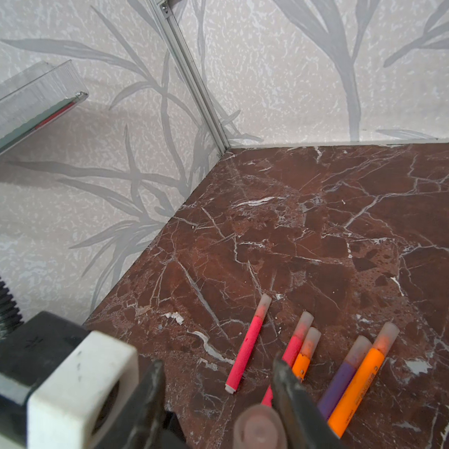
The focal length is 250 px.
> Trading the positions of the pale translucent cap @ x=390, y=331 and the pale pink pen cap @ x=265, y=301, which of them, the pale pink pen cap @ x=265, y=301 or the pale translucent cap @ x=390, y=331, moves to the right? Answer in JSON.
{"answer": "the pale pink pen cap"}
> In a sideways sweep starting at the far right edge of the camera view, does the gripper line up with the pale pink pen cap @ x=265, y=301 after or before its current spot? Answer in JSON.
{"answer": "before"}
> If someone blew on the pale translucent cap @ x=390, y=331 from the side facing the middle of the photo, which way would it drift in the image, left or right? Answer in JSON.
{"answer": "right"}
